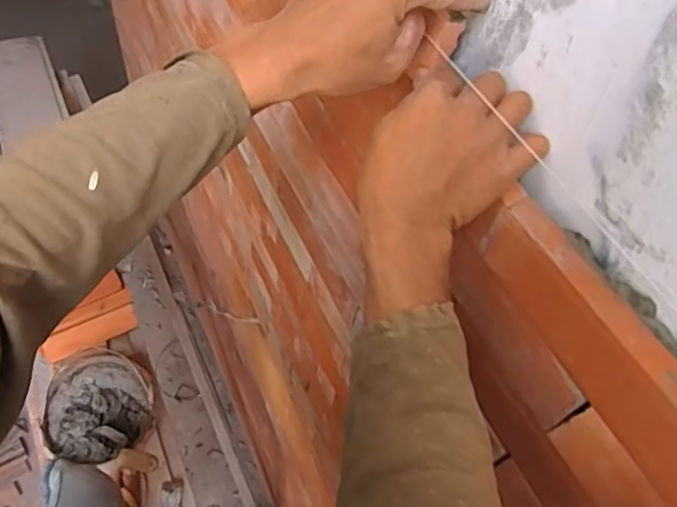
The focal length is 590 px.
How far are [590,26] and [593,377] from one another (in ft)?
0.664

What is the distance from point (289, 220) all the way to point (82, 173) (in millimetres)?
546

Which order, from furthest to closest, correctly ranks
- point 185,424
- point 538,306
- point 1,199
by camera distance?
point 185,424 → point 538,306 → point 1,199

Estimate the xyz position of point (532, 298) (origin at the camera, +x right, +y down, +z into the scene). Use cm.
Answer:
(12.5, 3.0, 40.5)

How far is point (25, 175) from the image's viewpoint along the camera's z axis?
0.972ft

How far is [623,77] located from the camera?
335mm

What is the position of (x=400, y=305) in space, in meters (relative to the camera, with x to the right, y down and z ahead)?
(0.036, 0.031, 0.363)

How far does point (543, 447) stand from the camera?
449 mm

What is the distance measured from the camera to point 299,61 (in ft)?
1.121

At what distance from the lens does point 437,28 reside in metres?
0.404

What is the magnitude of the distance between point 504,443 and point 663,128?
28.1 centimetres

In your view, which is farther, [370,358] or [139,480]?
[139,480]

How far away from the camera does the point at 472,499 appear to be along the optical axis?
34.4cm

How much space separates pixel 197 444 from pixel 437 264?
2.141 metres

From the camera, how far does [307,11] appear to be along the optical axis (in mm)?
340

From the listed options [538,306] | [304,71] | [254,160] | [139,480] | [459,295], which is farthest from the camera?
[139,480]

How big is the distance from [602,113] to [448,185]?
0.091 m

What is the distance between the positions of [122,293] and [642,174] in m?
1.279

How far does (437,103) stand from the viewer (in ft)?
1.219

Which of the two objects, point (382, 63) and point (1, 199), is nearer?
point (1, 199)

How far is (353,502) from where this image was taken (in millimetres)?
353

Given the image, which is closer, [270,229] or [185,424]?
[270,229]

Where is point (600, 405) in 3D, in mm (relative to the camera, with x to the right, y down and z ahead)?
(156, 93, 380)
